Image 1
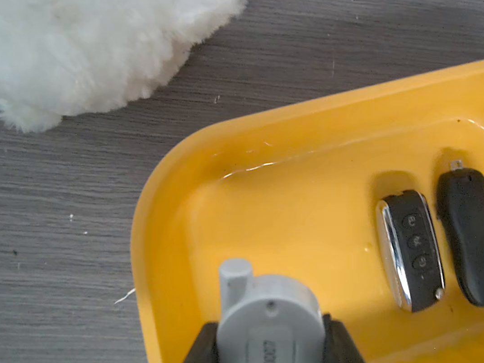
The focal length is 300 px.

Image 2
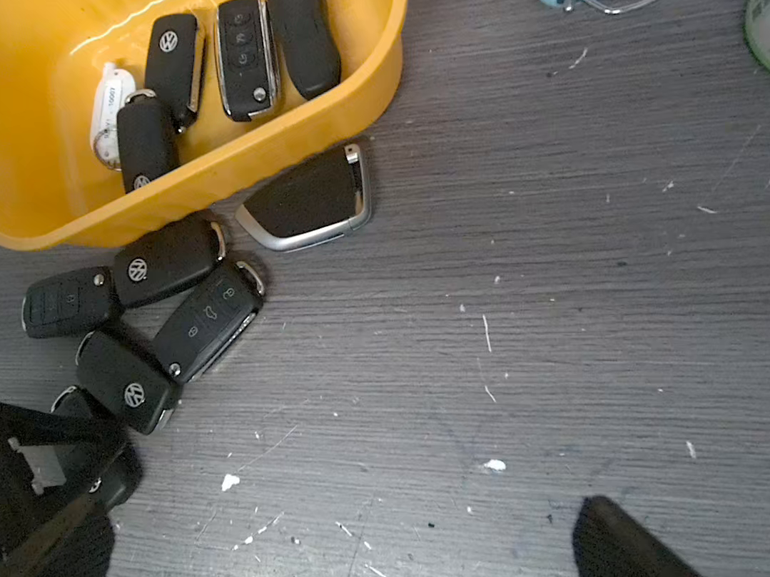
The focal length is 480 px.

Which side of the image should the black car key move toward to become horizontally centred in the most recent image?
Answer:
Right.
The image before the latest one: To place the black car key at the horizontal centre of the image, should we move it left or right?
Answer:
Left.
